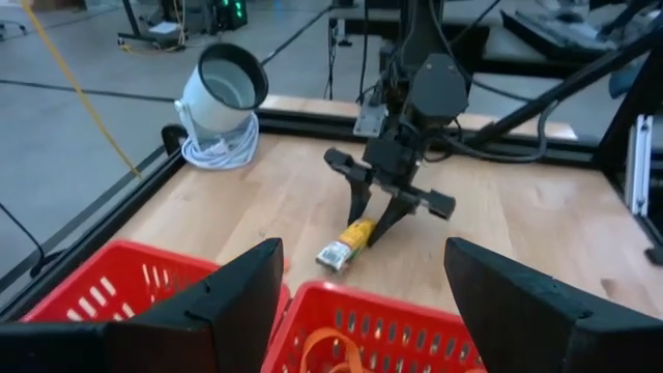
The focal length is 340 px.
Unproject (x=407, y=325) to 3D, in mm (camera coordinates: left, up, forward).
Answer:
(-35, -65, 160)

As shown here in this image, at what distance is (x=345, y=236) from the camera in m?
0.416

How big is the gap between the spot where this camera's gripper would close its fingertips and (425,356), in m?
0.090

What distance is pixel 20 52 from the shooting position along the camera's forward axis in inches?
151.84

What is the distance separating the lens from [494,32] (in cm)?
100.9

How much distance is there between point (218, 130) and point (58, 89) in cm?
352.3

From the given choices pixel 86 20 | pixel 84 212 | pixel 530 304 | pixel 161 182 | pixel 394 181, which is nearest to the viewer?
pixel 530 304

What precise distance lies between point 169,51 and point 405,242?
426.1 cm

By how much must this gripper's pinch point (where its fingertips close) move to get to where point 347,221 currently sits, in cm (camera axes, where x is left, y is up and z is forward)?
(-0.8, -2.3, 34.3)

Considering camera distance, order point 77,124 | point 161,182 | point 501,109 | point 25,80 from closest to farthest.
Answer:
1. point 161,182
2. point 501,109
3. point 77,124
4. point 25,80

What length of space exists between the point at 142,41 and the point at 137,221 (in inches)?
173.20

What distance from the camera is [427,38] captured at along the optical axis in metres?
0.426

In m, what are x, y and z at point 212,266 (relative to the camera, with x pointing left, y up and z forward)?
(0.065, -0.041, 0.179)

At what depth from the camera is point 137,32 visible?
12.746ft

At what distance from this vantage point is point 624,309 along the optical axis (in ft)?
0.203

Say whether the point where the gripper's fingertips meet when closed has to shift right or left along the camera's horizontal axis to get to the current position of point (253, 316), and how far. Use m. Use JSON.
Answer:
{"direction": "left", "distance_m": 0.029}

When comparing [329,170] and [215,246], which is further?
[329,170]

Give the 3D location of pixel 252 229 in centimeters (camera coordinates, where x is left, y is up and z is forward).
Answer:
(11.4, -5.5, 46.6)

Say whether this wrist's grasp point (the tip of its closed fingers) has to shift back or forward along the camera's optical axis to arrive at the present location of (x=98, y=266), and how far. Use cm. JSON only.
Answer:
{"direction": "forward", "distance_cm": 7.4}

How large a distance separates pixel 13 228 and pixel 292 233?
6.495ft

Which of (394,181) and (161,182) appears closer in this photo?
(394,181)

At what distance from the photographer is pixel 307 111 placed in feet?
2.447

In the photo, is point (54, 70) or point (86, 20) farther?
point (86, 20)

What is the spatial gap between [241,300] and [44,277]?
45.6 centimetres

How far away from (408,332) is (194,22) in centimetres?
502.0

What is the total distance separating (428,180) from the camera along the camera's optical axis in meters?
0.553

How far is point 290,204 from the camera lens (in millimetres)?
507
